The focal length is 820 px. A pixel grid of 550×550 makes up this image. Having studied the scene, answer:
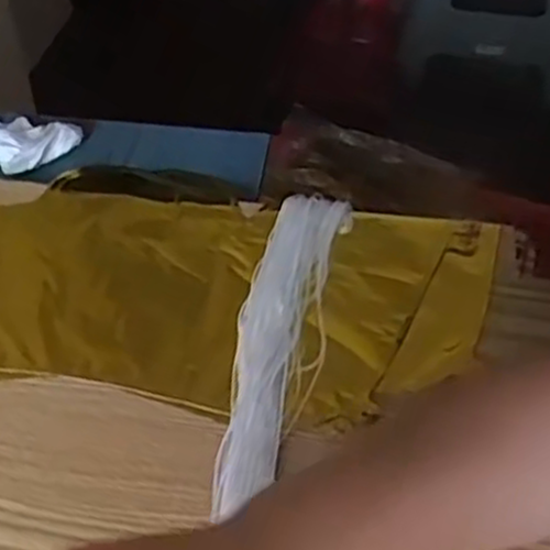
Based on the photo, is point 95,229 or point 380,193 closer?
point 95,229

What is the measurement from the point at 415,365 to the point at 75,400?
0.191m

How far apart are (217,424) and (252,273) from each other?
105 mm

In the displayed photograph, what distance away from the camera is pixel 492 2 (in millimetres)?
2172

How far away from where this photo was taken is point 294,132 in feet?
3.504

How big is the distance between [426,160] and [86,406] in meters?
0.604

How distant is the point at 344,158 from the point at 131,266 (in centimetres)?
48.6

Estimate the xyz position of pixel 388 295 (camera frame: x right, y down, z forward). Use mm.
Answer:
(67, 11, 514)

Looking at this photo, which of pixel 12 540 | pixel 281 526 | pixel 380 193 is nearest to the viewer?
pixel 281 526

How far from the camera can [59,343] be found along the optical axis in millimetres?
483

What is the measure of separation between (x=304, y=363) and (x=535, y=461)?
0.510 ft

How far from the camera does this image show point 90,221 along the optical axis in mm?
547

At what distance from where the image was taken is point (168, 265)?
1.702ft

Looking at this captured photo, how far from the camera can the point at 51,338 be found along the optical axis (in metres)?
0.485

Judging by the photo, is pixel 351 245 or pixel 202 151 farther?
pixel 202 151

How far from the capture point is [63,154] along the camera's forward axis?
616 mm

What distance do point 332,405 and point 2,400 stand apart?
183 millimetres

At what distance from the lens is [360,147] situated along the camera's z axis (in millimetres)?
937

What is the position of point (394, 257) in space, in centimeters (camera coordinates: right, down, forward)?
(7.4, -1.2, 53.4)

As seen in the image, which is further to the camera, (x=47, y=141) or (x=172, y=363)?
(x=47, y=141)

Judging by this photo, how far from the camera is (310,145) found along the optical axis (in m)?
0.964

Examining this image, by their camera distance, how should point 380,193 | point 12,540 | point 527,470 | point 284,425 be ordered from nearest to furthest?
point 527,470, point 12,540, point 284,425, point 380,193

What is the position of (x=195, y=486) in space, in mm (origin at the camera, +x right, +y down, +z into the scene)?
(-41, 106, 430)
